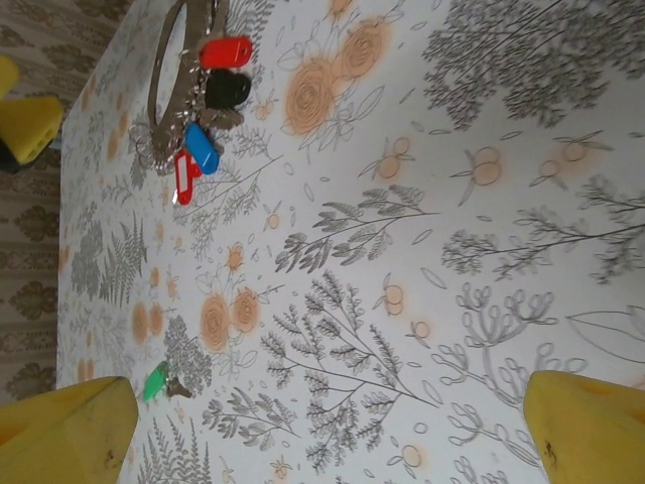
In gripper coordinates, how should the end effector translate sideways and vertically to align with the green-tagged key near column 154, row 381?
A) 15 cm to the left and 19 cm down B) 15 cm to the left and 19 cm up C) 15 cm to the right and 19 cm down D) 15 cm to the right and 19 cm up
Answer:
A)
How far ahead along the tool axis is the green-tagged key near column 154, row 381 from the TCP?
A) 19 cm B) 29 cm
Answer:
A)
